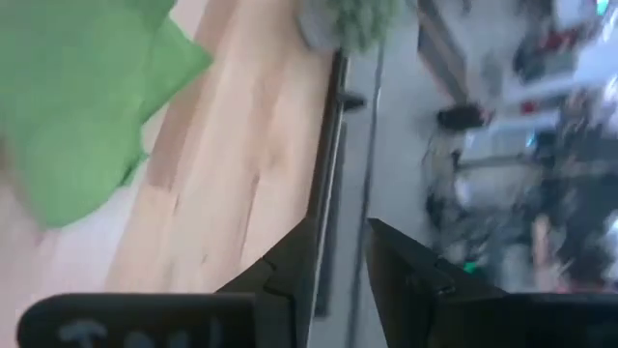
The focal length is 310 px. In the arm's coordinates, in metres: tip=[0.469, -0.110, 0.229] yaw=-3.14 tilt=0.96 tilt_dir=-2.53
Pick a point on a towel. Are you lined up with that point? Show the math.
Towel: at (78, 107)
Going straight down, the gripper lands at: (104, 219)
Error right in the image ≈ -0.026 m
Error up in the image ≈ 0.093 m
Image right, in the arm's axes = (cos(yaw), sin(yaw)) = (cos(-3.14), sin(-3.14)) = (-1.000, -0.002)
Image up, in the arm's axes = (-sin(yaw), cos(yaw)) = (0.002, -1.000)
Move = error right · image right + error up · image up = -0.026 · (-1.000, -0.002) + 0.093 · (0.002, -1.000) = (0.026, -0.093) m
Goal = tip + move = (0.469, -0.110) + (0.026, -0.093) = (0.495, -0.203) m
Length of the move = √(0.026² + (-0.093)²) = 0.097 m
Lined up (within 0.02 m)? 0.097 ≥ 0.02, so no
